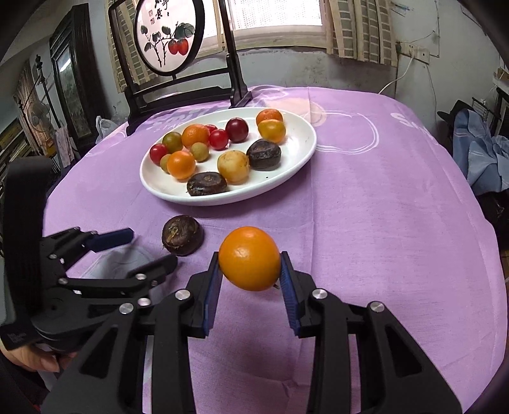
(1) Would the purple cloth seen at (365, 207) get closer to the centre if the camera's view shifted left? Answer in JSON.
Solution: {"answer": "no"}
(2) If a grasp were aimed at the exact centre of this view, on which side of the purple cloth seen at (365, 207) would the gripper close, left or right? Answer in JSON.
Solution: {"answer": "left"}
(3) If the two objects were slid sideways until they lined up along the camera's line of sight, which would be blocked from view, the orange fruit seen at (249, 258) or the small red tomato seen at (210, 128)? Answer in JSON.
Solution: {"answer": "the small red tomato"}
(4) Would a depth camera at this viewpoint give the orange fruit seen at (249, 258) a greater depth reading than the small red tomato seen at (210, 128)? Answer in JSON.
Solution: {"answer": "no"}
